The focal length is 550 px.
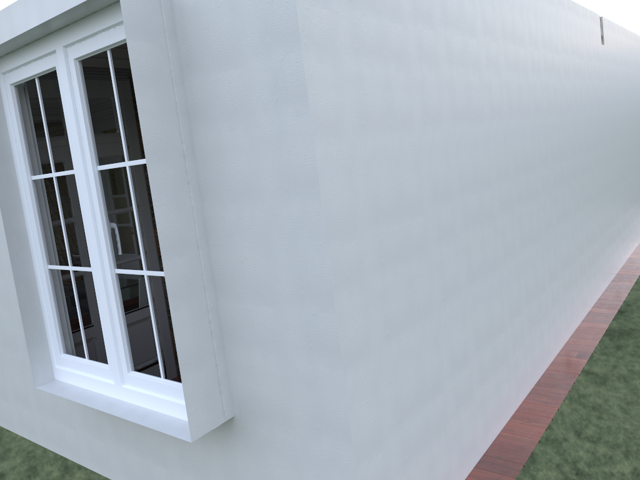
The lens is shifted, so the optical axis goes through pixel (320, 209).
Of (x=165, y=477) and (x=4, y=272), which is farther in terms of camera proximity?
(x=4, y=272)

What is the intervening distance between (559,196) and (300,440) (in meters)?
3.34

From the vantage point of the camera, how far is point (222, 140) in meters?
2.41

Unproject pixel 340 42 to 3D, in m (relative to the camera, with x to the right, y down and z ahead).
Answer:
(0.08, -0.68, 2.27)

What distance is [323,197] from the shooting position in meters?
2.14

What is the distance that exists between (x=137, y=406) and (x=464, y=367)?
5.87 feet

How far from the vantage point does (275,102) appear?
2.19m

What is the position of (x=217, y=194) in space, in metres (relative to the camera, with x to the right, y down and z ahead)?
(-0.46, -0.06, 2.49)

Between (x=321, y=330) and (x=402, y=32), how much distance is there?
1.47m

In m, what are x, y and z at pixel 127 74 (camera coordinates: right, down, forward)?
(-1.63, -1.14, 4.68)

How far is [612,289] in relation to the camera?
5.98 metres

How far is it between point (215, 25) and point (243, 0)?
19 centimetres

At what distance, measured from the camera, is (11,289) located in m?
4.00

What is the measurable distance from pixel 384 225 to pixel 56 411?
288 cm

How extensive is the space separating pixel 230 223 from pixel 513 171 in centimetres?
225

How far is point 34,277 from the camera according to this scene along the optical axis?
3.41 meters

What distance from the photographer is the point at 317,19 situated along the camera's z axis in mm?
2150

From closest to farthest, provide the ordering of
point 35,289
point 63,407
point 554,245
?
point 35,289
point 63,407
point 554,245

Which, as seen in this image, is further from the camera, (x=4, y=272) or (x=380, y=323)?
(x=4, y=272)

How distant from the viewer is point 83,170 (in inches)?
114

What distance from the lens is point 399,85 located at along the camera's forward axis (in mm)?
2638

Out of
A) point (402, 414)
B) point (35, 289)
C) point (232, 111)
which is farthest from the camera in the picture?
point (35, 289)

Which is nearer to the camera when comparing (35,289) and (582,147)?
(35,289)
